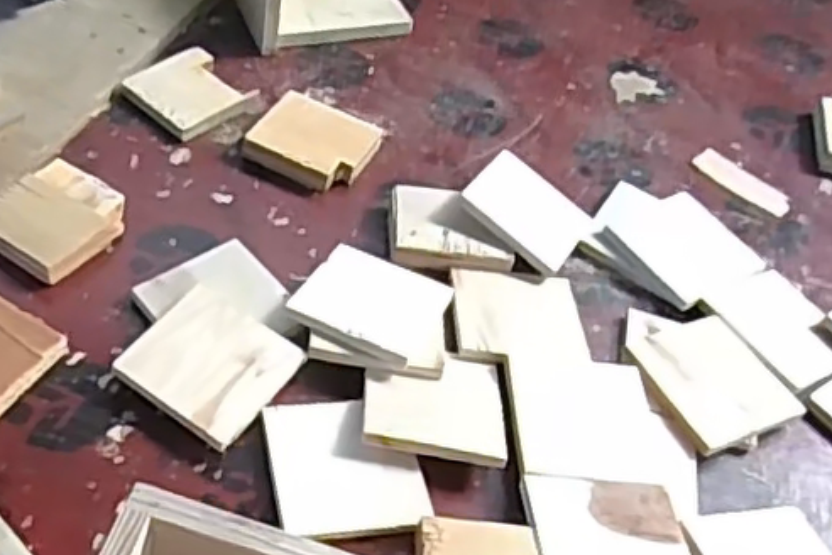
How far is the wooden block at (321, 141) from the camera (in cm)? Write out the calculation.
Edges: (256, 121), (365, 167)
Real size ≈ 9.8 cm
Size in the image = √((365 - 256)² + (167 - 121)²) = 118 px
Focal length ≈ 980 px
Distance = focal length × real size / size in the image = 980 × 9.8 / 118 = 81.4 cm
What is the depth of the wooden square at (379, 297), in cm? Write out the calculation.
Edges: (305, 280), (434, 332)
Real size ≈ 9.7 cm
Size in the image = √((434 - 305)² + (332 - 280)²) = 139 px
Distance = focal length × real size / size in the image = 980 × 9.7 / 139 = 68.4 cm
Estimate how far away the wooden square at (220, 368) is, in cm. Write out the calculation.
Edges: (152, 323), (264, 406)
Real size ≈ 9.0 cm
Size in the image = √((264 - 152)² + (406 - 323)²) = 139 px
Distance = focal length × real size / size in the image = 980 × 9.0 / 139 = 63.5 cm
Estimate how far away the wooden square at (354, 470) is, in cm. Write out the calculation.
Edges: (269, 474), (423, 474)
Real size ≈ 9.4 cm
Size in the image = 423 - 269 = 154 px
Distance = focal length × real size / size in the image = 980 × 9.4 / 154 = 59.8 cm
